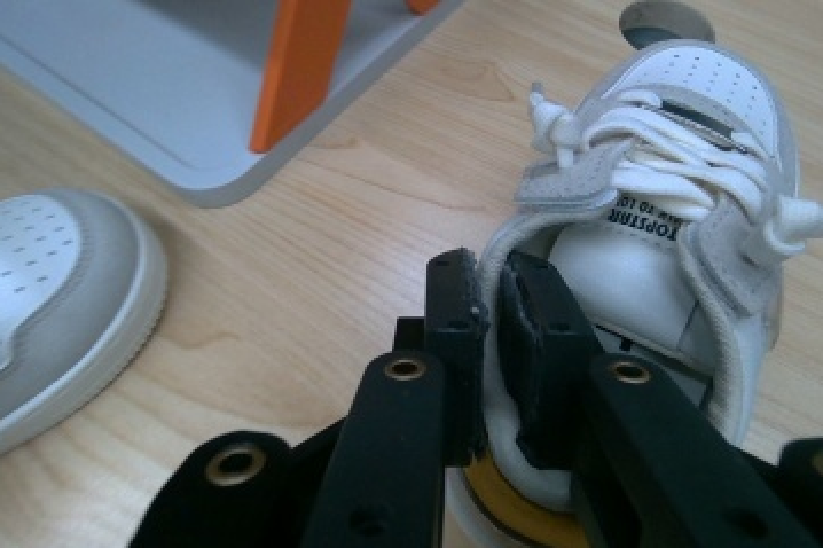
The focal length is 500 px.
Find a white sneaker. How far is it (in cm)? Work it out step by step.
Pixel: (63, 262)
Opposite edges: (63, 191), (63, 418)
Apparent span = 418 - 191 = 227 px
Physical span ≈ 7.3 cm
Depth = focal length · physical span / apparent span = 500 · 7.3 / 227 = 16.1 cm
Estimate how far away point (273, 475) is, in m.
0.058
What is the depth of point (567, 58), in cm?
24.5
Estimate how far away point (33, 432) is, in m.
0.155
